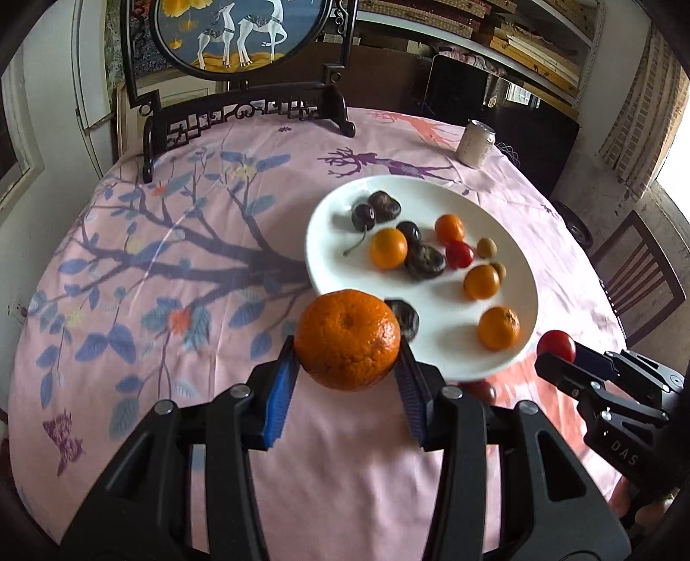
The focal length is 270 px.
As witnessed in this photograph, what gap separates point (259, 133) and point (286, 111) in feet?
0.234

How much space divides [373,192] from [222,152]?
26.0cm

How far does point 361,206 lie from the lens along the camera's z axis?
10.50 inches

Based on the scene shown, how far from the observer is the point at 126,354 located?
0.168 m

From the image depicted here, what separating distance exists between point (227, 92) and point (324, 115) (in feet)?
0.680

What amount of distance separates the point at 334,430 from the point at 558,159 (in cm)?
175.6

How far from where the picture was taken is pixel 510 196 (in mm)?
396

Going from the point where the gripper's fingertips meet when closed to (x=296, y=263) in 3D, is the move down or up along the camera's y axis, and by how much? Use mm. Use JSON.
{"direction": "up", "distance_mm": 44}

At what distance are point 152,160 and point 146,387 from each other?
1.173 ft

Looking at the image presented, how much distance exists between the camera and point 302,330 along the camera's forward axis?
104 mm

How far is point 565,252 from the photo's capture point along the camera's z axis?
0.336 metres

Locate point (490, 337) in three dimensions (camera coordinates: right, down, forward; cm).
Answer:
(12.6, 5.6, 20.2)

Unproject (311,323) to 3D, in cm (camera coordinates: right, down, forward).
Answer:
(-1.3, 1.9, 10.3)

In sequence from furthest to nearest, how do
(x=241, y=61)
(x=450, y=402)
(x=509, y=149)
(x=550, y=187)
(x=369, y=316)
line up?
1. (x=550, y=187)
2. (x=509, y=149)
3. (x=241, y=61)
4. (x=369, y=316)
5. (x=450, y=402)

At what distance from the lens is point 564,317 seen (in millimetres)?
257

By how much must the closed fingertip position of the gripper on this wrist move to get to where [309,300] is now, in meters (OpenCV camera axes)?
(-0.031, -0.011, 0.102)

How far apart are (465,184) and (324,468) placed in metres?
0.441

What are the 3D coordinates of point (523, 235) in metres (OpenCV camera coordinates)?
(0.279, -0.060, 0.345)

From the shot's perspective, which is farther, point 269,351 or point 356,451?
point 269,351

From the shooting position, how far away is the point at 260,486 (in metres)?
0.133

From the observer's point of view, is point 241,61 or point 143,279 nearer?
point 143,279

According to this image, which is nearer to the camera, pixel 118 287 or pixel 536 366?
pixel 536 366

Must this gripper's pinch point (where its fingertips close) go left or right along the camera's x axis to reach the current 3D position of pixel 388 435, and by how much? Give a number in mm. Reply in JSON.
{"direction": "right", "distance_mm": 33}

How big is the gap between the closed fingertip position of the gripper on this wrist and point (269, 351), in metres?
0.095

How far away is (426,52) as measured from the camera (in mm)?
873

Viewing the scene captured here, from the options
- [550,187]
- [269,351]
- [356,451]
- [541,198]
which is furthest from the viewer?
[550,187]

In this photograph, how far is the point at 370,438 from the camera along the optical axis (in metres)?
0.168
